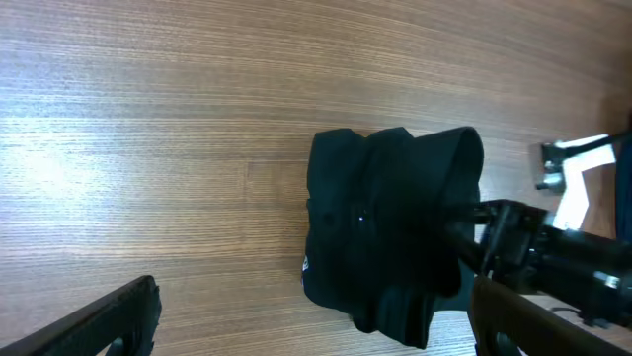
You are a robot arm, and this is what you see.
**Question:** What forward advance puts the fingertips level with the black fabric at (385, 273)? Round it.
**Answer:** 7 inches.

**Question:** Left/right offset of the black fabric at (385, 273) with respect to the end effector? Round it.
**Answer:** Right by 3 inches.

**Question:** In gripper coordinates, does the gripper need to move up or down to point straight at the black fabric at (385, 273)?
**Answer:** Down.

